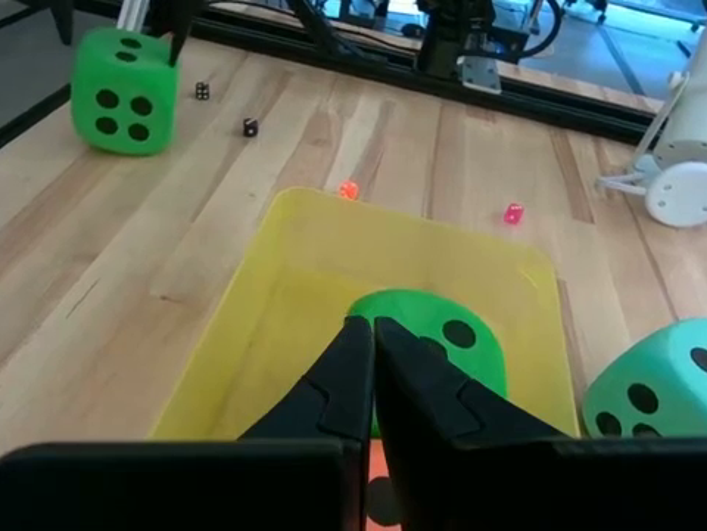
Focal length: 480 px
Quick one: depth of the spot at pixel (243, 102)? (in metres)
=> 0.531
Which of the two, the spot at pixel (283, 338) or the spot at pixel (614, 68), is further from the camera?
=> spot at pixel (614, 68)
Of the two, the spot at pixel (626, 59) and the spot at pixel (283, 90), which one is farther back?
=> spot at pixel (626, 59)
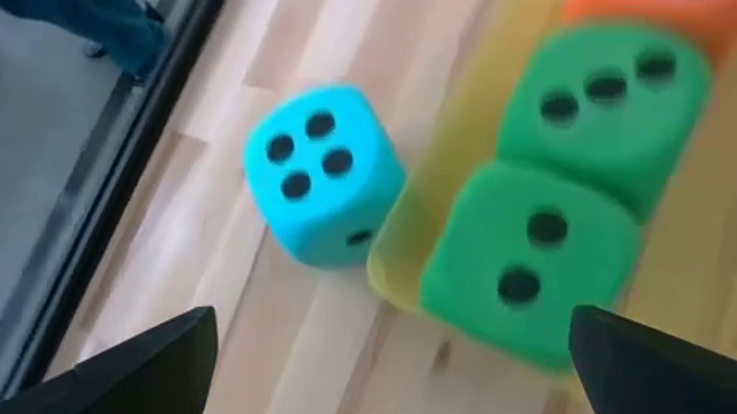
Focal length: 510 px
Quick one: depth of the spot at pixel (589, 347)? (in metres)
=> 0.100
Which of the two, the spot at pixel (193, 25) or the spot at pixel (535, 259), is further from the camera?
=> spot at pixel (193, 25)
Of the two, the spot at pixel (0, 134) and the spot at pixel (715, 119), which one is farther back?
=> spot at pixel (0, 134)
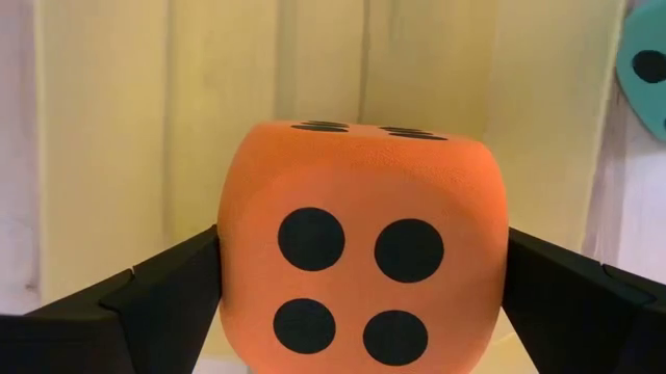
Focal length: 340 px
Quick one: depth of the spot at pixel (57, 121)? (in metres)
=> 0.180
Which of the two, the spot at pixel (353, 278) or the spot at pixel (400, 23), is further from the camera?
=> spot at pixel (400, 23)
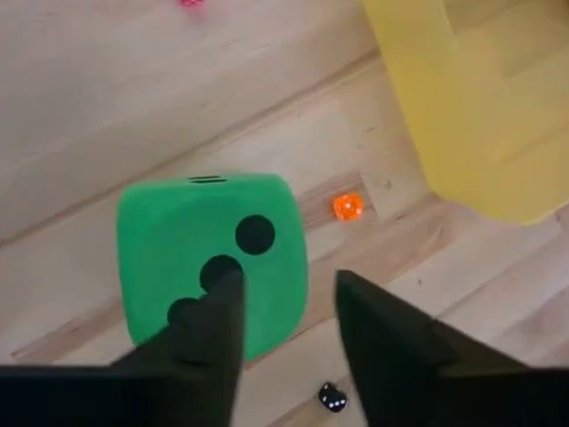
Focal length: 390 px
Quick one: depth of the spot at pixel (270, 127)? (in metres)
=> 0.234
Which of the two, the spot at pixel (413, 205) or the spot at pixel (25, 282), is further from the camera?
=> spot at pixel (413, 205)
